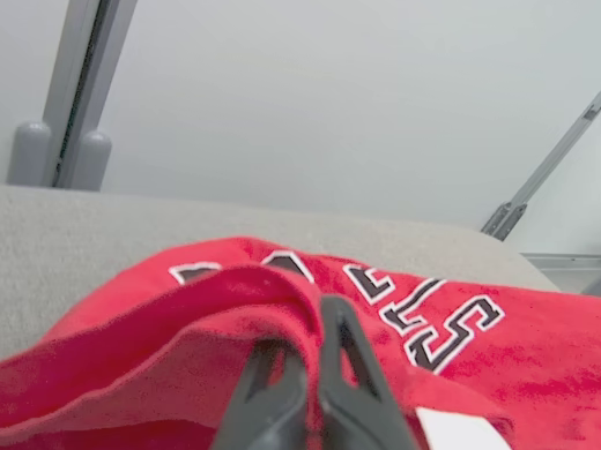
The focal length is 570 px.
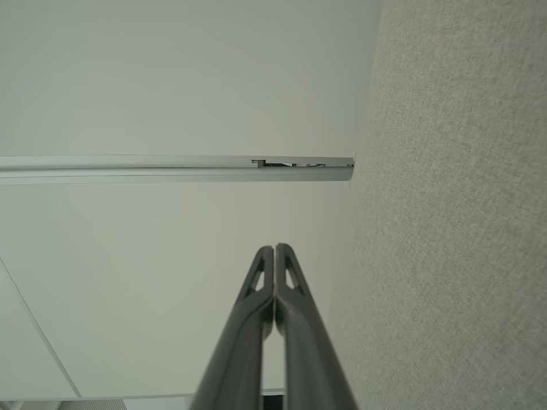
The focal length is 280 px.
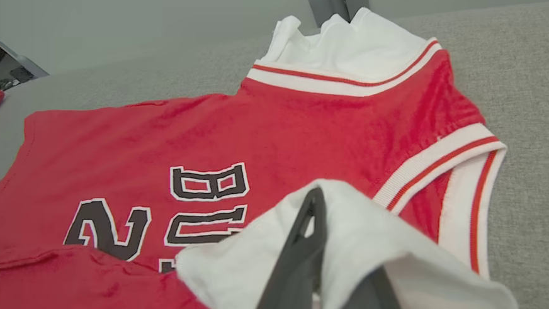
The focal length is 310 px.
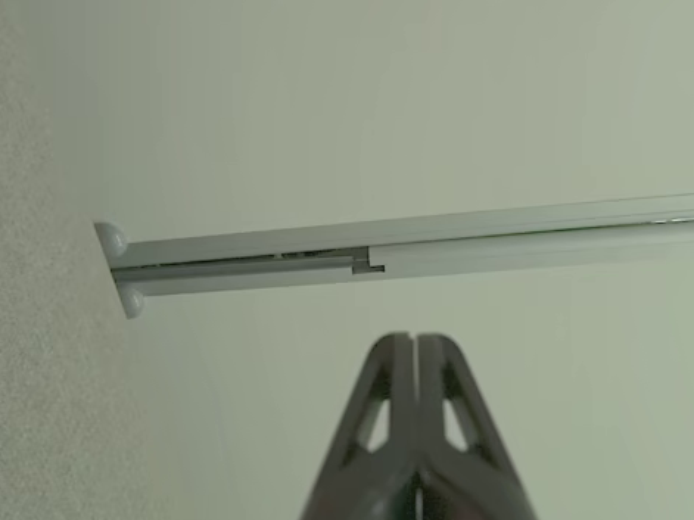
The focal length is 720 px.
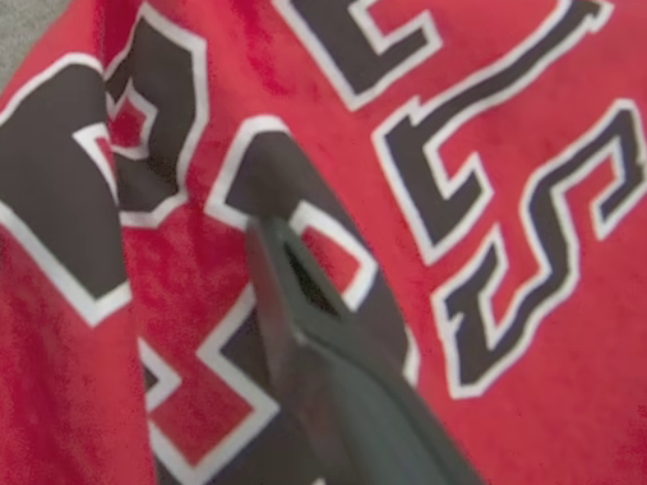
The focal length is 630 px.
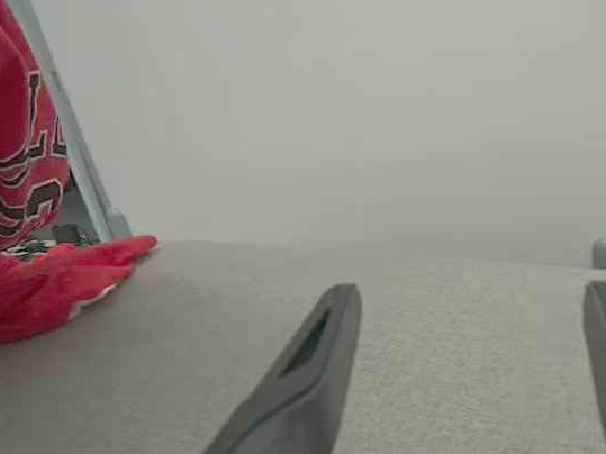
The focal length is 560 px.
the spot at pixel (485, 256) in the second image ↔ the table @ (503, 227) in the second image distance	2.1 centimetres
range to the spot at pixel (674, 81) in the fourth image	68.5 centimetres
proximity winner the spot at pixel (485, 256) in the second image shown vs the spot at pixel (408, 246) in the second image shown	The spot at pixel (485, 256) in the second image shown
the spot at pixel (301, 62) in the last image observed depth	86.1 centimetres
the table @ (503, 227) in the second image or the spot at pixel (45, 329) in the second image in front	The table @ (503, 227) in the second image
